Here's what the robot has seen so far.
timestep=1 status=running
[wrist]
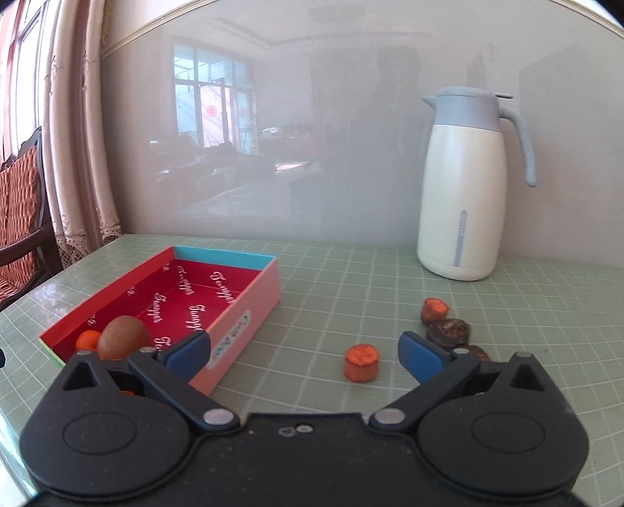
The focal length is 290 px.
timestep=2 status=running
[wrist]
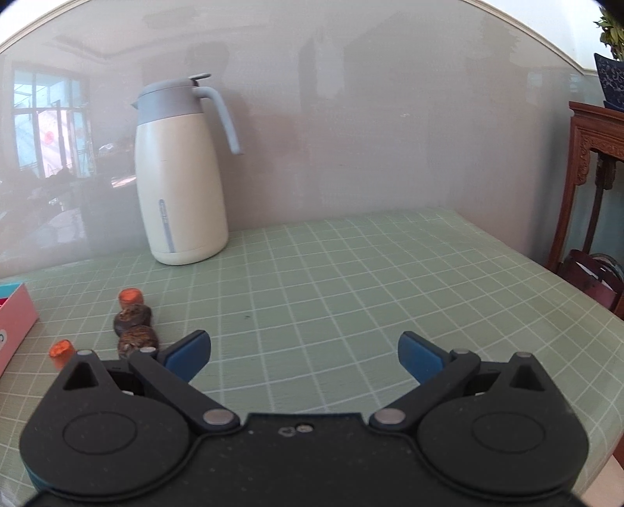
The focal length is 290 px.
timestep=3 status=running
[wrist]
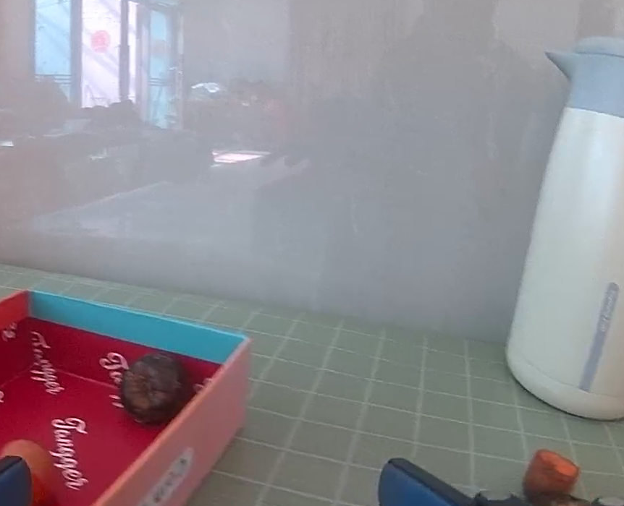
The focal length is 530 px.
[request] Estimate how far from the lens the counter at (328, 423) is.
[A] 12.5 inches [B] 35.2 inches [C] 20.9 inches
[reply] A
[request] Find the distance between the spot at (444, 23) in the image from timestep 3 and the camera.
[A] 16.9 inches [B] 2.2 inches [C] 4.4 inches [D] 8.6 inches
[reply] A
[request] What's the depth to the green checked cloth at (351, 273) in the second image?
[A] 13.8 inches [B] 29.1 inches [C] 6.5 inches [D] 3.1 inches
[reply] A
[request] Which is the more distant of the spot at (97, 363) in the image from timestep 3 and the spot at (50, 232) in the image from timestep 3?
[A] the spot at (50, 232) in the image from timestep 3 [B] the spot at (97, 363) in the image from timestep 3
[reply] A
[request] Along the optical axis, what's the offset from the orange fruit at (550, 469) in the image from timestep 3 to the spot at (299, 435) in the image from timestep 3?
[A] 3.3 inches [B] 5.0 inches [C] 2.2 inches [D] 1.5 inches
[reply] C
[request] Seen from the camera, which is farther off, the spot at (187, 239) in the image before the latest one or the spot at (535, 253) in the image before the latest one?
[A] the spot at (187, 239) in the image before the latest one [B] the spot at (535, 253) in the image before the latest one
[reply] B
